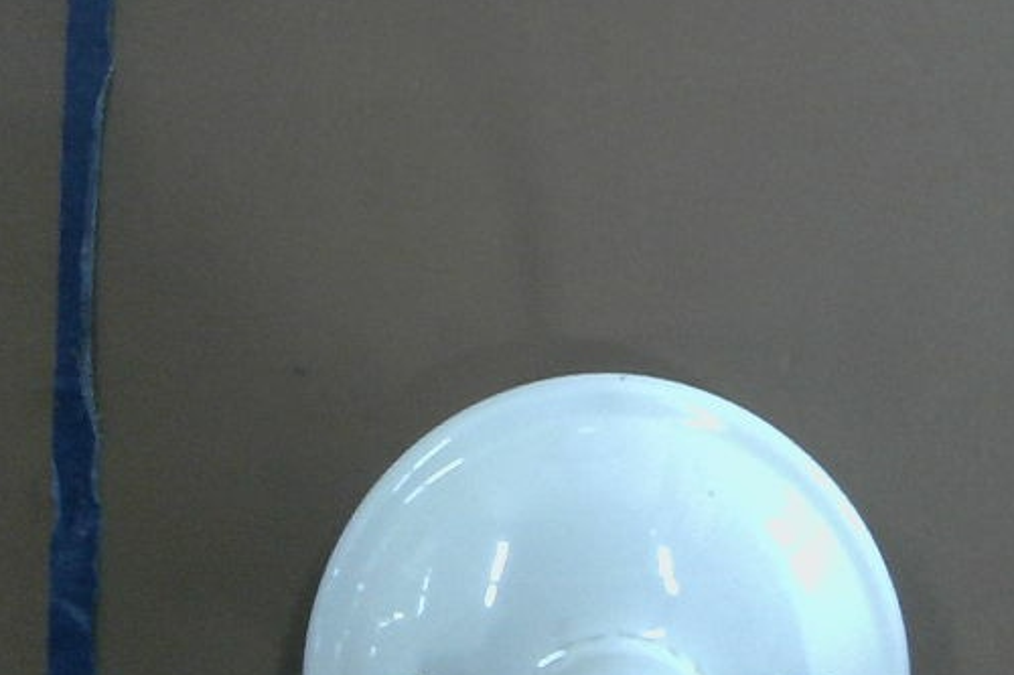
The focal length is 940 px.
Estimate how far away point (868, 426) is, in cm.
18.5
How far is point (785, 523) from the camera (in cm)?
17.7
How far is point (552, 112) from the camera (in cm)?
19.1
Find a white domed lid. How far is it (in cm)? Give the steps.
Pixel: (601, 538)
Edges: (341, 538), (871, 538)
Size in pixels = 871 - 341 = 530 px
Real size: about 10.1 cm
Distance from the camera = focal length * real size / size in pixels = 940 * 10.1 / 530 = 17.9 cm
